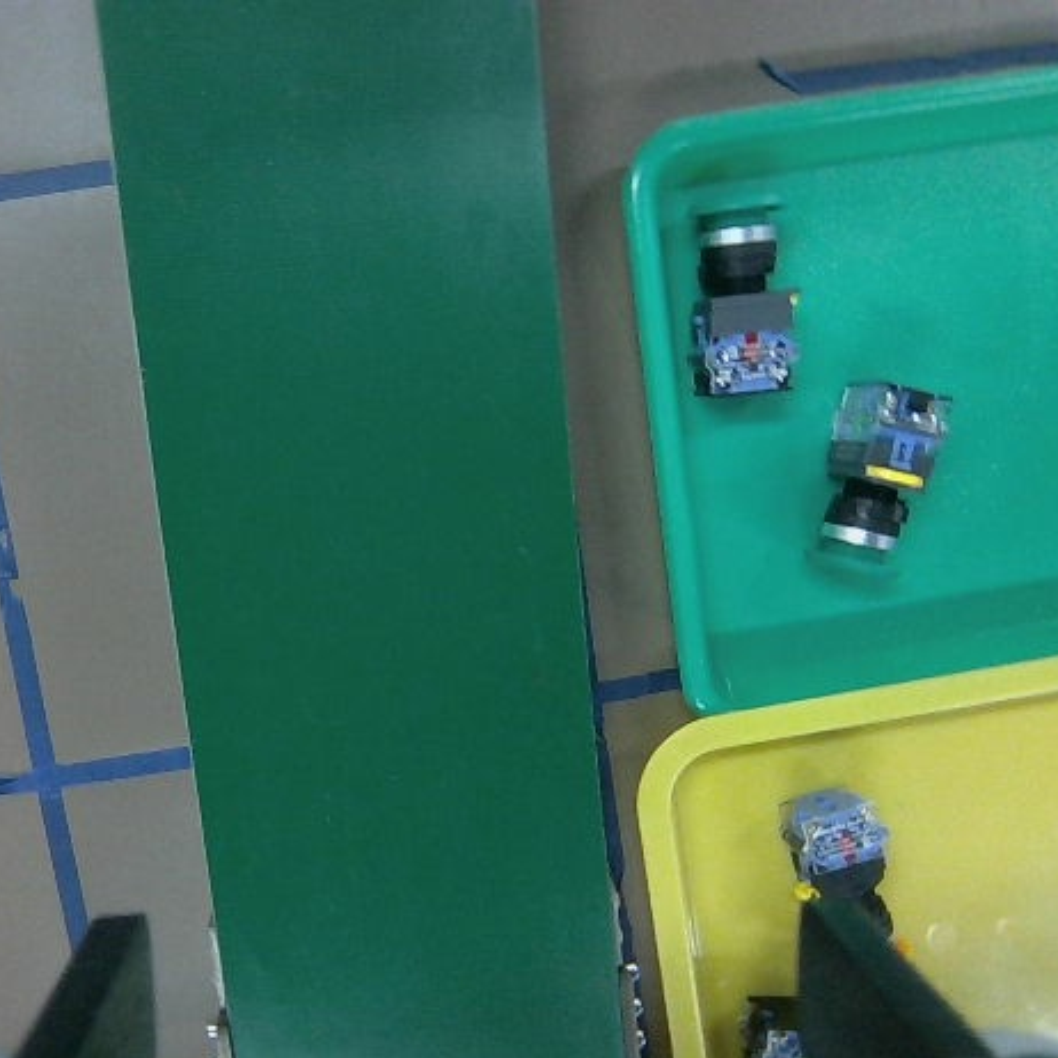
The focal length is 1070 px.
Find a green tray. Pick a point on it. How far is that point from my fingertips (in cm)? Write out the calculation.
Where the fingertips would meet: pixel (467, 933), depth ~ 16.0 cm
Green tray: pixel (946, 211), depth ~ 44.6 cm
Forward = object depth - fingertip depth = 44.6 - 16.0 = 28.6 cm
Right of the fingertips ~ 22.2 cm
Down from the fingertips ~ -20.0 cm
Straight-line distance = sqrt(forward**2 + right**2 + down**2) = sqrt(28.6**2 + 22.2**2 + (-20.0)**2) = 41.4 cm
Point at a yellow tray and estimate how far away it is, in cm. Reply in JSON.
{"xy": [988, 768], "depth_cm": 47.8}
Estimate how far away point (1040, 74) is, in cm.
41.6
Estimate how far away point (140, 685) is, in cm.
45.8
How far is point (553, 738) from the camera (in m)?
0.396
